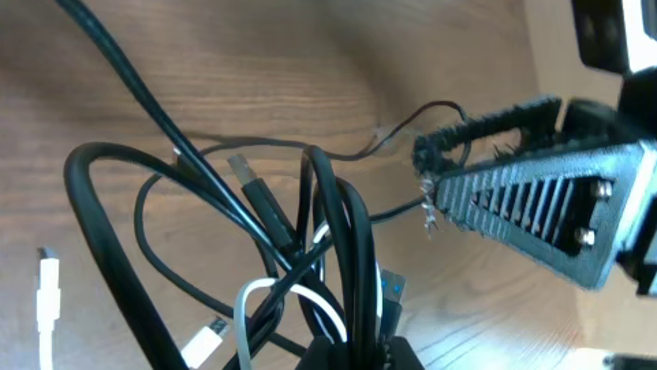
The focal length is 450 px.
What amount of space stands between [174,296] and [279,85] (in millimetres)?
219

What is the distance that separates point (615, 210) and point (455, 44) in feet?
1.887

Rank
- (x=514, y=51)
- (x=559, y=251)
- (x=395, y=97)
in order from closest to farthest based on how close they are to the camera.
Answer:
(x=559, y=251)
(x=395, y=97)
(x=514, y=51)

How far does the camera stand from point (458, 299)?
1.983 feet

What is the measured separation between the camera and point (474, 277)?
63.9cm

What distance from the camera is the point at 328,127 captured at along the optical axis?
48.0 centimetres

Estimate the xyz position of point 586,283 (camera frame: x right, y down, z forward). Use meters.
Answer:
(0.107, 0.041, 0.174)

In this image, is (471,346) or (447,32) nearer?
(471,346)

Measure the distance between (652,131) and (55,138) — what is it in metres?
0.347

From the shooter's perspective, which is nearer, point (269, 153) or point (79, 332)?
point (79, 332)

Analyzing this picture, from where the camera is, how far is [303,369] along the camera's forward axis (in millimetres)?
76

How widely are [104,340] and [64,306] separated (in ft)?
0.116

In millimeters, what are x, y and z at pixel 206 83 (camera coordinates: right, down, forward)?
(-103, -86, 391)

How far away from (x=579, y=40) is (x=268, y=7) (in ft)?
1.042

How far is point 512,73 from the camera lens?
818 mm

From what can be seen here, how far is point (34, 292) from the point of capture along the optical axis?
0.289 meters

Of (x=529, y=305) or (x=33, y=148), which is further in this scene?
(x=529, y=305)

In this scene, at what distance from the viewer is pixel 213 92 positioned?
39.4 cm

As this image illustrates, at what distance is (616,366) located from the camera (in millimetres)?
2946

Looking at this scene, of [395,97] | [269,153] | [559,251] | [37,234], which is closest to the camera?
[559,251]

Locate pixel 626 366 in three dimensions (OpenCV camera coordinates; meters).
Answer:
(2.090, 1.274, 2.888)

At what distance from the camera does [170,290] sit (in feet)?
1.131

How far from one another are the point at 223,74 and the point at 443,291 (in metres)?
0.388
